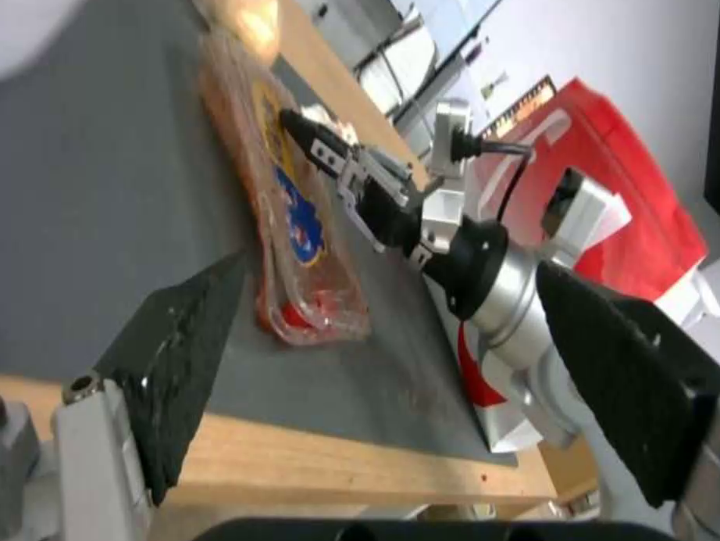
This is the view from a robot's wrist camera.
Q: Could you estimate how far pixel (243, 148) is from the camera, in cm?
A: 27 cm
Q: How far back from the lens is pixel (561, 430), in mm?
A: 297 mm
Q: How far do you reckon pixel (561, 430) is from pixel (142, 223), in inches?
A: 12 in
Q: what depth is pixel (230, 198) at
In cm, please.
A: 29 cm
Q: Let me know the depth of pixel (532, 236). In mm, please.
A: 424 mm
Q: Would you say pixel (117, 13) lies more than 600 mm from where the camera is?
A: no
